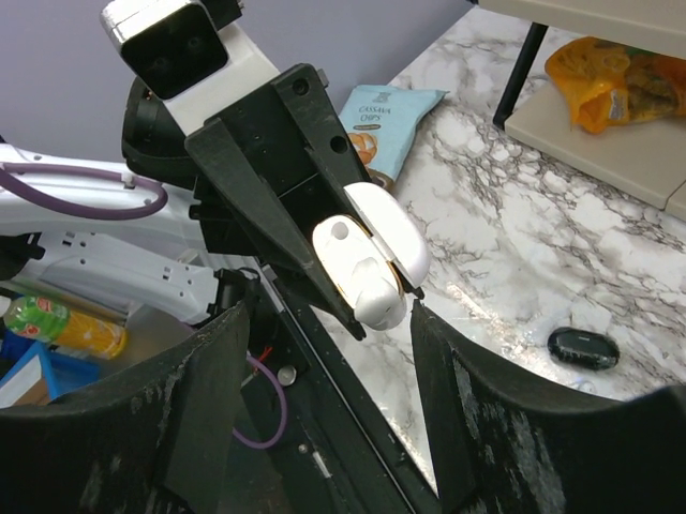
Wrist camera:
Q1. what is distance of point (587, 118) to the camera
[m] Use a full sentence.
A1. The depth at point (587, 118) is 0.501 m.

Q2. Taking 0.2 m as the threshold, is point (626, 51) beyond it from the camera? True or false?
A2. true

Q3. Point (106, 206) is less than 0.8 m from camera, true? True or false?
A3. true

